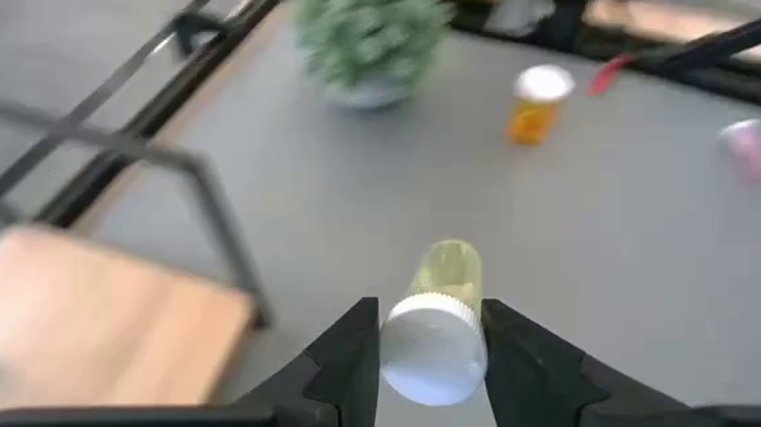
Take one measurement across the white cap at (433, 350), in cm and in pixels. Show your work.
Physical size ≈ 2.7 cm
Endpoints: (433, 293), (433, 405)
Size in the image = 405 − 293 = 112 px
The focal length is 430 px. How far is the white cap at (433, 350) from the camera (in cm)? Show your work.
Distance = focal length × physical size / size in the image = 430 × 2.7 / 112 = 10.4 cm
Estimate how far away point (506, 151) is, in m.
0.438
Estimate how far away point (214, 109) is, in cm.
45.1
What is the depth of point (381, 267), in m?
0.361
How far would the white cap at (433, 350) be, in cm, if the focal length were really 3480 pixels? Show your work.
Distance = focal length × physical size / size in the image = 3480 × 2.7 / 112 = 83.9 cm
